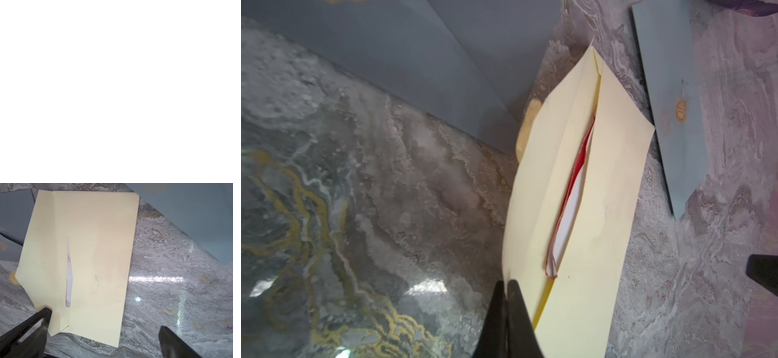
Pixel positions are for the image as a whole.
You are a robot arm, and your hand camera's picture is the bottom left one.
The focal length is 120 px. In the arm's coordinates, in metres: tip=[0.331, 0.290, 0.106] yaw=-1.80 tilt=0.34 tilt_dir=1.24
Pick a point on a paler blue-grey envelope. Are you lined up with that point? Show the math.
Paler blue-grey envelope: at (206, 208)
Going straight down, the gripper lands at: (122, 276)
Offset right in the picture ~ 0.074 m
Offset up in the picture ~ 0.086 m
Picture right, in the arm's axes = (cos(yaw), sin(yaw)) = (cos(-1.80), sin(-1.80)) = (-0.227, -0.974)
Picture up, in the arm's axes = (-sin(yaw), cos(yaw)) = (0.974, -0.227)
Move = offset right * picture right + offset up * picture up = 0.074 * (-0.227, -0.974) + 0.086 * (0.974, -0.227) = (0.067, -0.092) m
New position = tip + move = (0.331, 0.290) + (0.067, -0.092) = (0.398, 0.198) m
Length of the move = sqrt(0.067**2 + (-0.092)**2) = 0.114 m
Lined up (within 0.02 m)? 0.114 >= 0.02, so no
